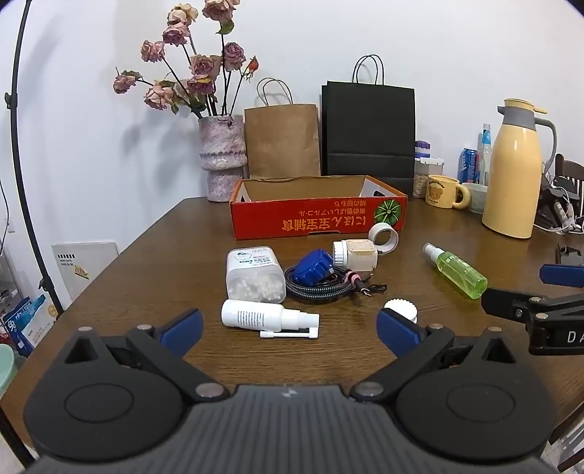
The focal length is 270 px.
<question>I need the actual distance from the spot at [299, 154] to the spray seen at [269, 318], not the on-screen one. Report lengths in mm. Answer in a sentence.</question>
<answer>The distance of the spot at [299, 154] from the spray seen at [269, 318] is about 577mm.</answer>
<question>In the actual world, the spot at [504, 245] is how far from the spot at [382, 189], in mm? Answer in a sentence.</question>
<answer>The straight-line distance between the spot at [504, 245] and the spot at [382, 189] is 307mm.</answer>
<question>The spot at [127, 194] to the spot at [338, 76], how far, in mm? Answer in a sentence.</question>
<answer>Taking depth into account, the spot at [127, 194] and the spot at [338, 76] are 807mm apart.</answer>
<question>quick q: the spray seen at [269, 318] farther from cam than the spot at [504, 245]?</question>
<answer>Nope</answer>
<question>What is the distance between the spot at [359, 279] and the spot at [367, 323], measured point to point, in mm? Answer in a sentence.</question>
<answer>Measured in 3D, the distance from the spot at [359, 279] to the spot at [367, 323] is 56mm.</answer>
